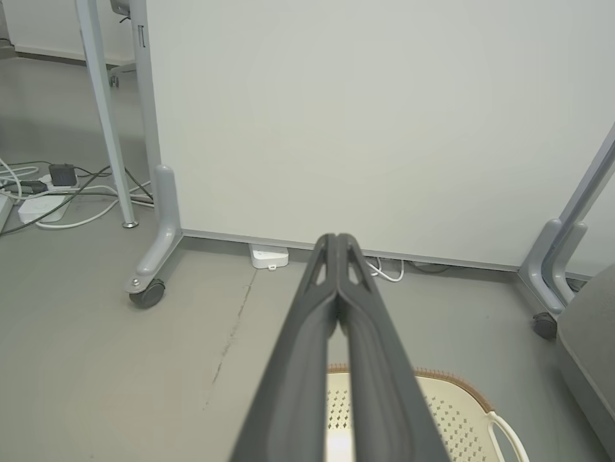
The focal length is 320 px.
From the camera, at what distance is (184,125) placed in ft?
2.197

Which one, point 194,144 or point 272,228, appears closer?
point 194,144

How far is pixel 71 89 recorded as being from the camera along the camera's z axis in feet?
6.882

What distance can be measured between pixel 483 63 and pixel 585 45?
0.202 metres

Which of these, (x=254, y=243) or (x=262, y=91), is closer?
(x=262, y=91)

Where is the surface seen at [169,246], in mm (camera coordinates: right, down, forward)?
(-319, 36, 769)

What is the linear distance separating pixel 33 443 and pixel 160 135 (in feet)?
1.835

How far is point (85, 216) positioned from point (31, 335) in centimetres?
42.3

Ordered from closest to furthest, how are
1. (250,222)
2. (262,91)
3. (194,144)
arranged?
(262,91)
(194,144)
(250,222)

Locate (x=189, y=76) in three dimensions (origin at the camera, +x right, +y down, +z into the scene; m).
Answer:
(-0.226, -0.298, 0.615)

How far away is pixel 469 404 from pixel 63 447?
0.599m

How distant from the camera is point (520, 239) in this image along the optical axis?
76.5 centimetres

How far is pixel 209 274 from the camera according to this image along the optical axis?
805mm

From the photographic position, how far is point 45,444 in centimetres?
48.6

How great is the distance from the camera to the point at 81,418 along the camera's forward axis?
521 mm

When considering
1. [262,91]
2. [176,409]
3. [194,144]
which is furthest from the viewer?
[194,144]

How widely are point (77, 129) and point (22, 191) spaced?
27.66 inches

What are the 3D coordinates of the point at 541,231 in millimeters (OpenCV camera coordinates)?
(610, 2, 745)

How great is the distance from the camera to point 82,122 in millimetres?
1627

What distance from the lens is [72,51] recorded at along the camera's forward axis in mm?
2759

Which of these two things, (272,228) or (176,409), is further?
(272,228)

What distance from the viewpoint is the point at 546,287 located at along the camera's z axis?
753mm

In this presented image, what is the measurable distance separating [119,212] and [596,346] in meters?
1.206
